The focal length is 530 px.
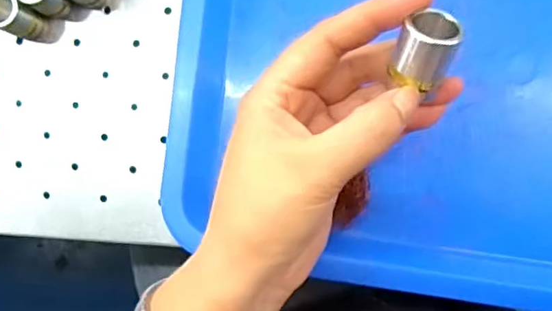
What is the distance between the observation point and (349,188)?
29.2 cm

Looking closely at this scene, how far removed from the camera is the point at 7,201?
346 millimetres

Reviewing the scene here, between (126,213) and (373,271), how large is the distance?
161 millimetres

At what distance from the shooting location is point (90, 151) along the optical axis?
34.3 cm

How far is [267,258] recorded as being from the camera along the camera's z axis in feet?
0.69

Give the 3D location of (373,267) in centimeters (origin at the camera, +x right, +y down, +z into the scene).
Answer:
(5.4, 6.3, 29.3)

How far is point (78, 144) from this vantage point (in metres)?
0.34

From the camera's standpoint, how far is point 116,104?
0.34 metres

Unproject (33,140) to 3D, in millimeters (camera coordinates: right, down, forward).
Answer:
(-160, -10, 345)

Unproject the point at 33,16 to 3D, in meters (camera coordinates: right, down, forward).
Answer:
(-0.150, -0.084, 0.330)

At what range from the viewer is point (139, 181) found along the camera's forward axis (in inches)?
13.34

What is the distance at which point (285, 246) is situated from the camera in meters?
0.21

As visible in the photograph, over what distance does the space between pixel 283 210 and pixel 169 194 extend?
121mm

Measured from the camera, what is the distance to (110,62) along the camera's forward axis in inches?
13.48
